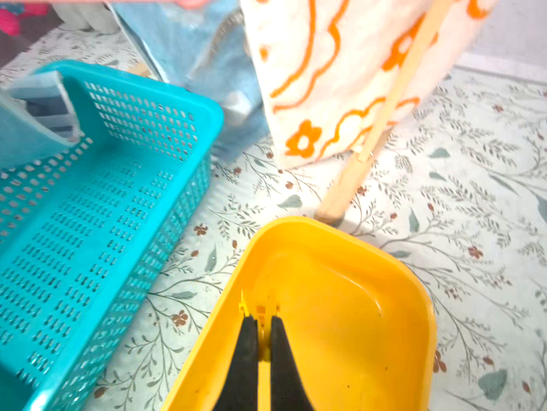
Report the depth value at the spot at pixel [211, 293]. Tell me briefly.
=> Estimated at 257 millimeters.
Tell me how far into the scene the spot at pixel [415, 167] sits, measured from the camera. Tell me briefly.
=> 329 millimeters from the camera.
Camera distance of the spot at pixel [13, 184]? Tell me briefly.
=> Around 265 millimeters.
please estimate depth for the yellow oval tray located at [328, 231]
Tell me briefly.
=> Depth: 220 millimeters.
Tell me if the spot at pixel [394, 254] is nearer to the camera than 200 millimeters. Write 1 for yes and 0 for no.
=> 0
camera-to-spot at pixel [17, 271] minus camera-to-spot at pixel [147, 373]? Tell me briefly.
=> About 38 millimeters.
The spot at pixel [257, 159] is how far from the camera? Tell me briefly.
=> Roughly 338 millimeters.
